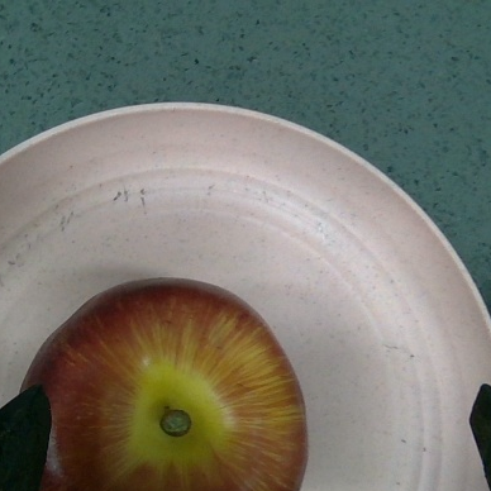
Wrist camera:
Only counting the approach direction, the plate at (236,199) is forward of the fingertip plane by 4.5 inches.
The vertical component of the apple at (176,461)'s offset from the gripper axis, in the wrist image, is 0.6 inches down.
Relative to the gripper, the apple at (176,461) is on the left.
For the arm to point straight at the plate at (236,199), its up/down shift in the gripper's own frame is 0.2 inches up.
